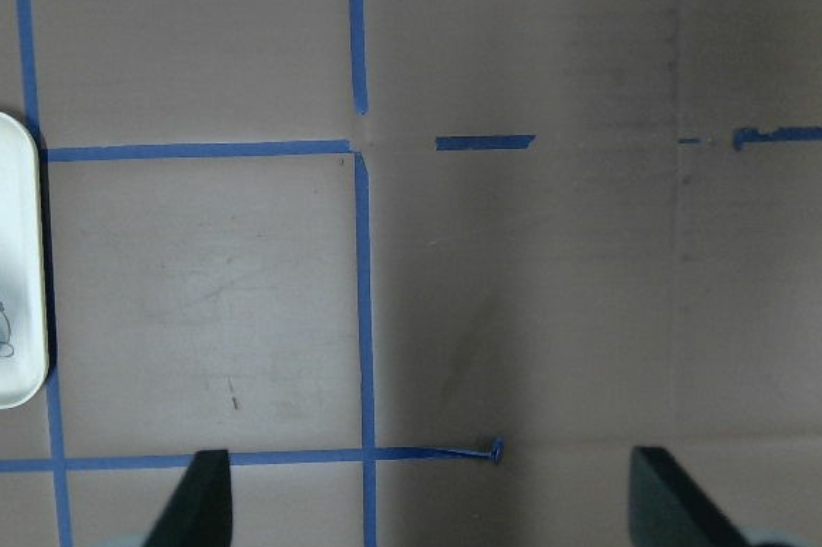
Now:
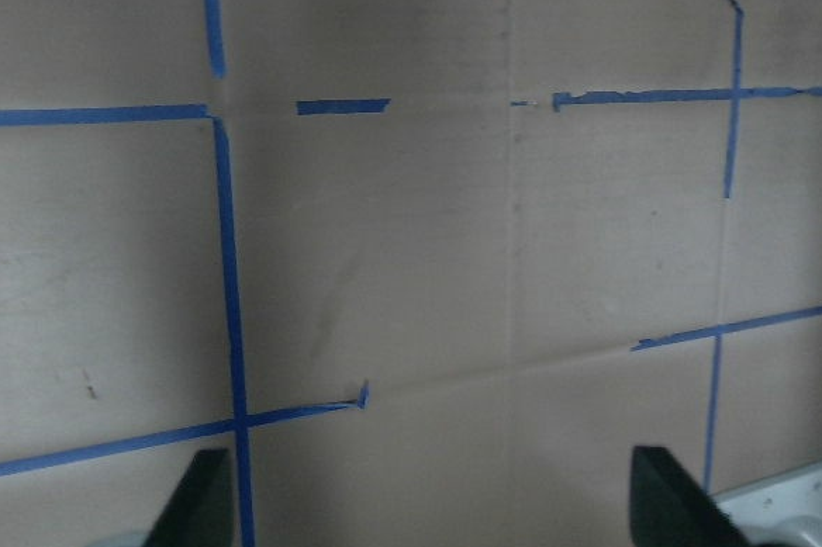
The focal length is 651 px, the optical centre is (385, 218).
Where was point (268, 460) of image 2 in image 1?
[393, 497]
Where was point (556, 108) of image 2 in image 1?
[738, 147]
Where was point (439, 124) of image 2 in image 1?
[591, 162]
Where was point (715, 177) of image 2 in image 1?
out of view
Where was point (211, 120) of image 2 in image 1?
[353, 154]
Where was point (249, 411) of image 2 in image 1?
[377, 444]
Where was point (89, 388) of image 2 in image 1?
[233, 399]
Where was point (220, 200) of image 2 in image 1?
[357, 232]
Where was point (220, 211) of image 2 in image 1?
[357, 242]
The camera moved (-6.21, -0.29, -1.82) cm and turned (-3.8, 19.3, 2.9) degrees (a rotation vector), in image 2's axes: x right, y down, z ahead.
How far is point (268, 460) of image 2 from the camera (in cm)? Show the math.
Match in image 1: (393, 497)
Lens distortion: small
Without the rotation = (393, 497) rotated by (3.8, -19.3, -2.9) degrees = (183, 464)
Disparity in x = 183 - 268 = -85 px
Pixels from centre = 183 - 385 = -202 px
Depth = (focal length * move right - pixels from centre * move ahead) / disparity = (651 * (-6.21) - (-202) * (-1.82)) / (-85) = (-4042.71 - 367.64) / (-85) = -4410.35 / (-85) = 51.9 cm
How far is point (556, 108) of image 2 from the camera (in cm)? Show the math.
Match in image 1: (738, 147)
Lens distortion: small
Without the rotation = (738, 147) rotated by (3.8, -19.3, -2.9) degrees = (488, 102)
Disparity in x = 488 - 556 = -68 px
Pixels from centre = 488 - 385 = 103 px
Depth = (focal length * move right - pixels from centre * move ahead) / disparity = (651 * (-6.21) - 103 * (-1.82)) / (-68) = (-4042.71 - (-187.46)) / (-68) = -3855.25 / (-68) = 56.7 cm
